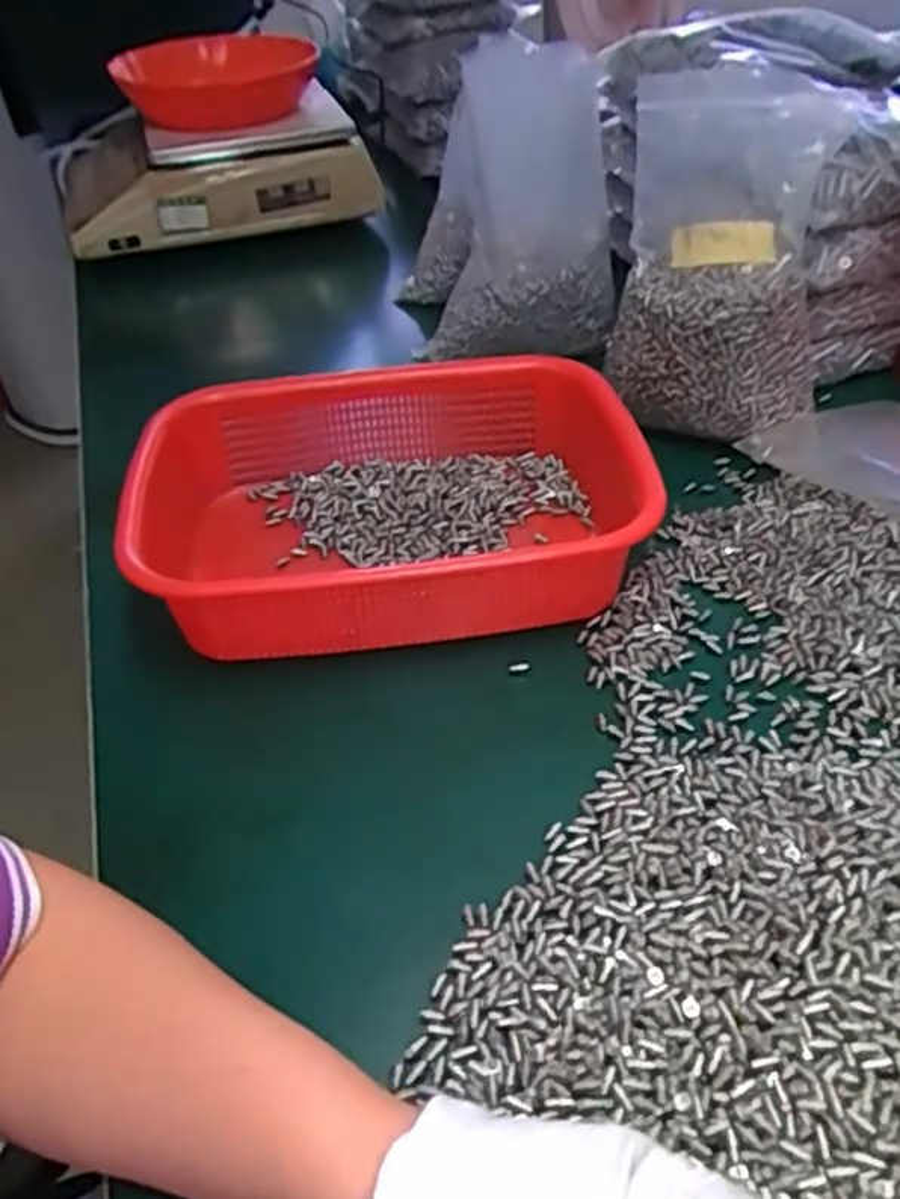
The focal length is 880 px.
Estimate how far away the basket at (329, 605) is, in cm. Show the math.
Opposite edges: (115, 540), (666, 488)
Real size ≈ 32.8 cm
Size in pixels = √((666 - 115)² + (540 - 488)²) = 553 px
Depth = focal length × real size / size in pixels = 880 × 32.8 / 553 = 52.2 cm
